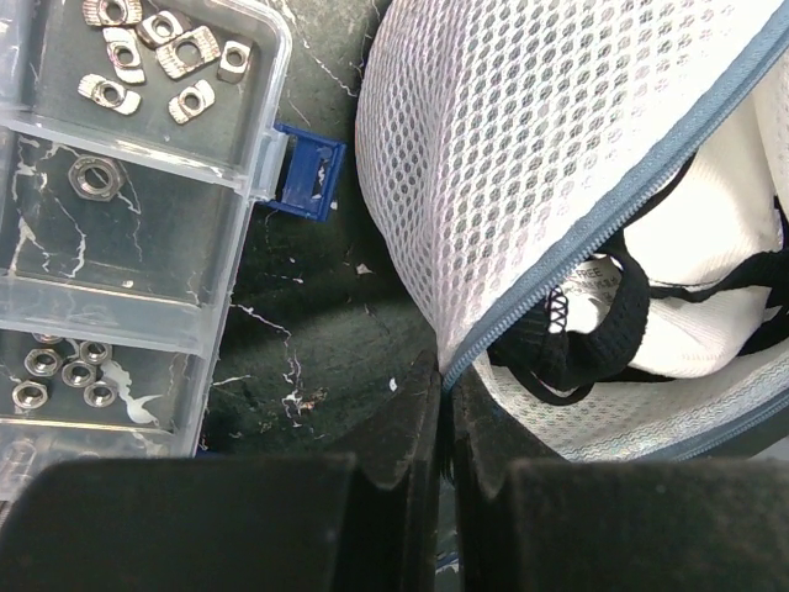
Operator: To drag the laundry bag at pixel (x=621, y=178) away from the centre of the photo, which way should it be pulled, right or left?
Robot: Right.
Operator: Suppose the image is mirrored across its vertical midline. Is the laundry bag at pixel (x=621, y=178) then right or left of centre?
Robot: Left.
